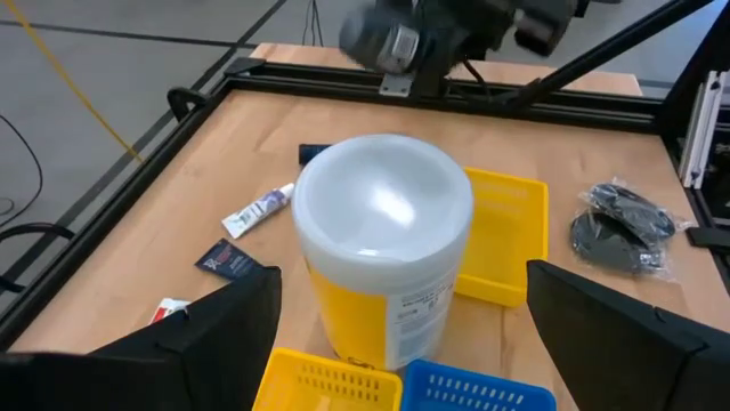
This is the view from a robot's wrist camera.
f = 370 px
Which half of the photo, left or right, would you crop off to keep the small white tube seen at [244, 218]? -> right
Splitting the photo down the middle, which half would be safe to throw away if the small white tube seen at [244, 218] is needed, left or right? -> right
